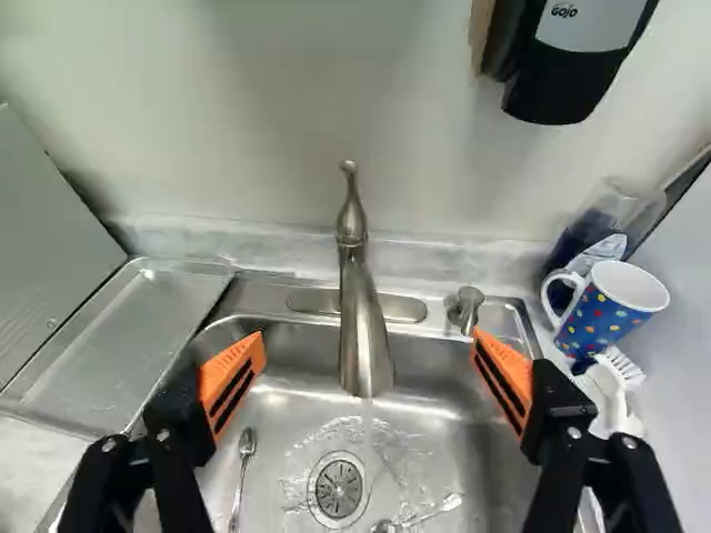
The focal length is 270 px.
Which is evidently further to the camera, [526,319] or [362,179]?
[526,319]

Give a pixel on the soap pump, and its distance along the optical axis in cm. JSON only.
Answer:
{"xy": [467, 305], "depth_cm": 44.1}

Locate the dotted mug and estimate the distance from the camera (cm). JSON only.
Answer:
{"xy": [609, 320], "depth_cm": 34.2}

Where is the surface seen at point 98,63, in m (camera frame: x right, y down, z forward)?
(-0.370, -0.298, 0.347)

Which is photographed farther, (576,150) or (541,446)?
(576,150)

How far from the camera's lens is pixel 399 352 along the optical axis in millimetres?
492

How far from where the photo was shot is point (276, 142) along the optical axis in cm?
40.4

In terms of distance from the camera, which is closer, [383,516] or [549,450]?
[549,450]

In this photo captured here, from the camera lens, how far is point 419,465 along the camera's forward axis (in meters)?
0.50

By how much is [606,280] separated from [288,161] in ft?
1.60

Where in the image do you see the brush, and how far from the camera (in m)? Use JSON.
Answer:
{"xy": [612, 391], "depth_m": 0.361}

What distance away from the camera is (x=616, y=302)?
322mm

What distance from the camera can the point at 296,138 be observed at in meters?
0.40

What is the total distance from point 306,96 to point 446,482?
669mm

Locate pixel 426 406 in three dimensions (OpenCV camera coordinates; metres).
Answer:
(0.125, 0.267, 0.551)

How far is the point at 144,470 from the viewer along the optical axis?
0.338 ft

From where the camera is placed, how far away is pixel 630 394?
0.36 m

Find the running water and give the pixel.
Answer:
(368, 433)

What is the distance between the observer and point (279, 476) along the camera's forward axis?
0.49 metres

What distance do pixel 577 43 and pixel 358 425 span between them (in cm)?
62.9

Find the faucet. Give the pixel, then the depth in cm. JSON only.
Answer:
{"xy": [363, 323], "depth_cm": 23.1}

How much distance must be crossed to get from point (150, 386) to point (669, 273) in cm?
72.9
